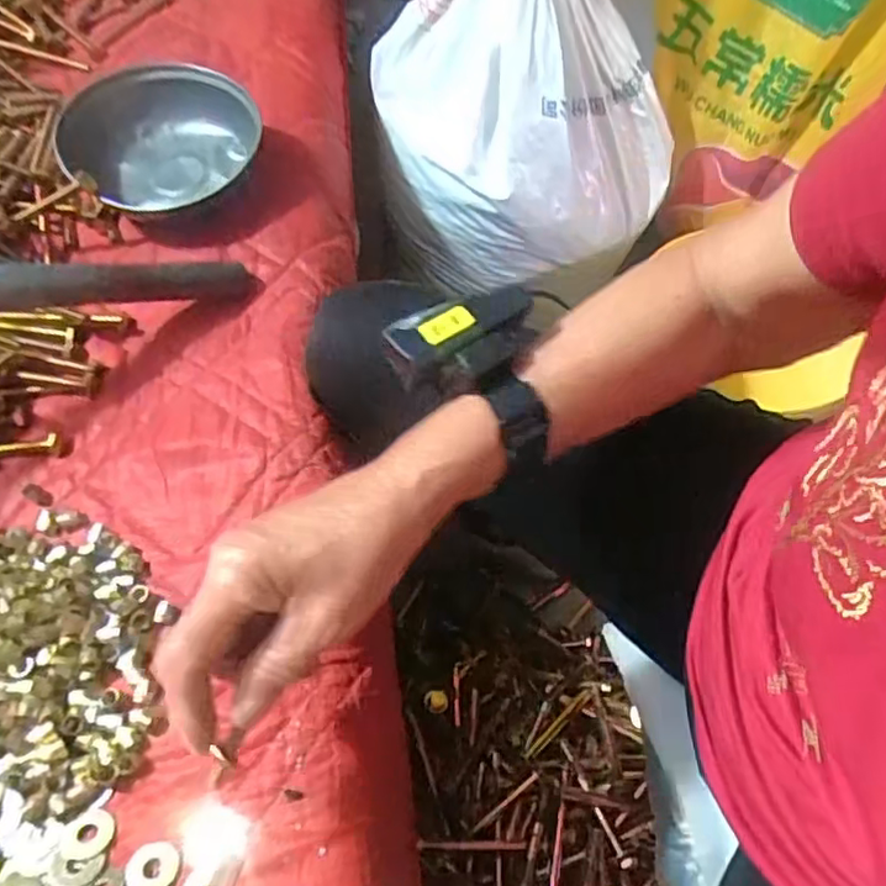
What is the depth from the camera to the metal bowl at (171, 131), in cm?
56.0
